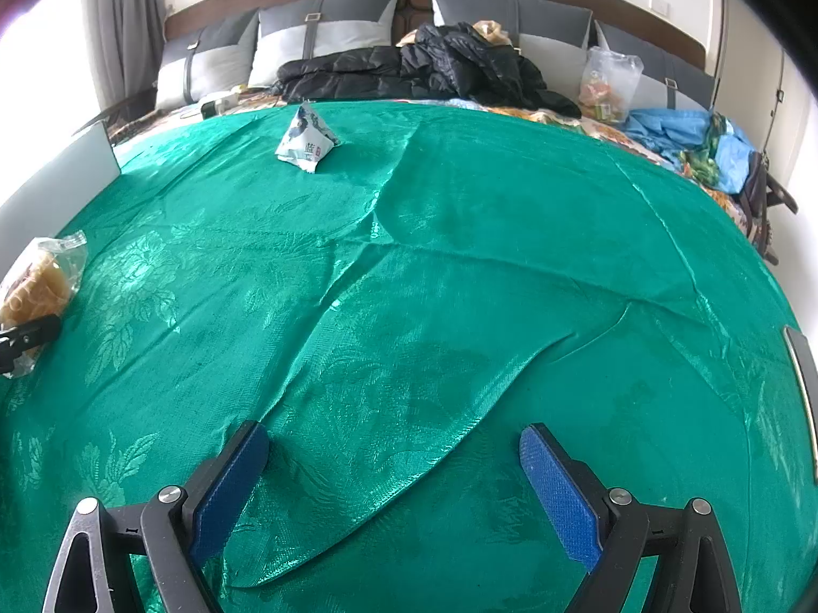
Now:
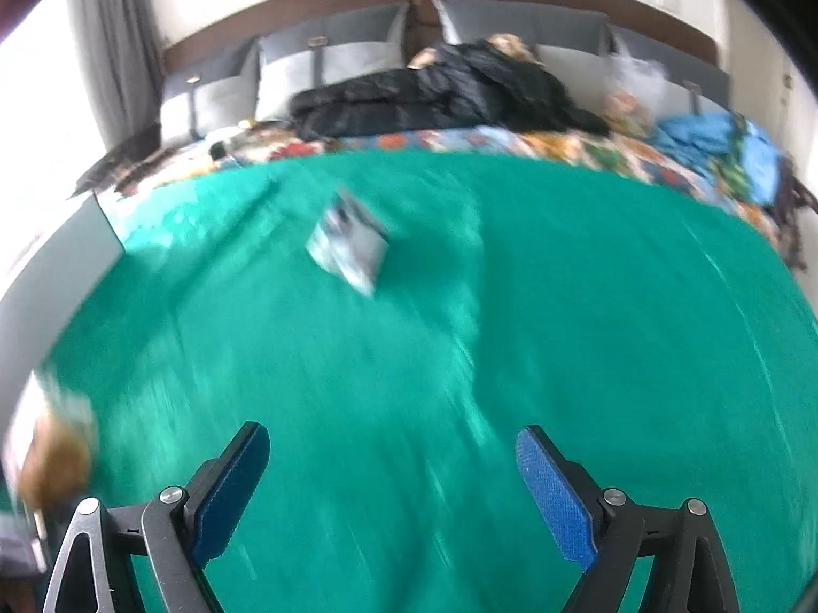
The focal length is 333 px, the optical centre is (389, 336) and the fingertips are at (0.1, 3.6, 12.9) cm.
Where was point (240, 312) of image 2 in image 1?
[216, 191]
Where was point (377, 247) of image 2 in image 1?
[328, 147]
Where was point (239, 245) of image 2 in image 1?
[220, 158]
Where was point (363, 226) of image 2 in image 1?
[317, 130]
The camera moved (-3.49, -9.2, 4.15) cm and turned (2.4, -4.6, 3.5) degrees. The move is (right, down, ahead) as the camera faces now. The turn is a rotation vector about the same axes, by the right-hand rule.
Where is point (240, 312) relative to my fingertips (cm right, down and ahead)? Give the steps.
Match in image 1: (216, 191)
Lens distortion: too large to triangulate
Depth by eye ≈ 21.9 cm
Right of the camera ≈ -10.6 cm
Down from the camera ≈ -1.7 cm
From the fingertips = (right, down, depth) − fingertips = (-10.6, -1.7, 21.9) − (0.1, 3.6, 12.9) = (-10.7, -5.3, 9.0) cm
Would closing now pinch that exact spot? no
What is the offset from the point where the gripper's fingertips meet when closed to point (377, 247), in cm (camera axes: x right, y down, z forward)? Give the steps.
Match in image 1: (328, 147)
Lens distortion: too large to triangulate
Depth by eye ≈ 22.7 cm
Right of the camera = (x − centre x) × depth ÷ focal length = (377 − 389) × 22.7 ÷ 333 = -0.8 cm
Down from the camera = (y − centre y) × depth ÷ focal length = (247 − 336) × 22.7 ÷ 333 = -6.1 cm
From the fingertips = (right, down, depth) − fingertips = (-0.8, -6.1, 22.7) − (0.1, 3.6, 12.9) = (-0.9, -9.7, 9.8) cm
Would closing now pinch that exact spot? no
